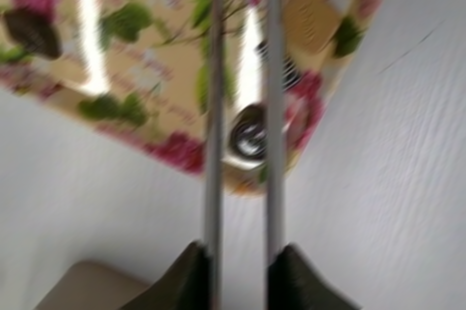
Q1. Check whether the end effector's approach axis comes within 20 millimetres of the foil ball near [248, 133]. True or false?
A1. False

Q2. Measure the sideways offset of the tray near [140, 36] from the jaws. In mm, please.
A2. 55 millimetres left

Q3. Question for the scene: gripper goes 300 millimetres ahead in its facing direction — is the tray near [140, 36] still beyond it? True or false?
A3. False

